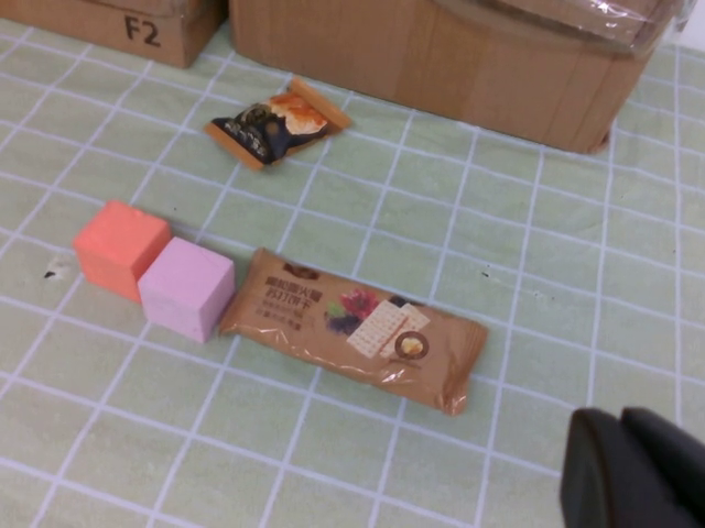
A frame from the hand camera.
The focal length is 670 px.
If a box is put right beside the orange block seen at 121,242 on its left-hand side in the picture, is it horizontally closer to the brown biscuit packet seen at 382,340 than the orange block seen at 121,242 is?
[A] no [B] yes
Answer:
[A]
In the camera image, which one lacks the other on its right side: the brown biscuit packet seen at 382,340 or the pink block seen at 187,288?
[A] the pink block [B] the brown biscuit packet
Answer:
[B]
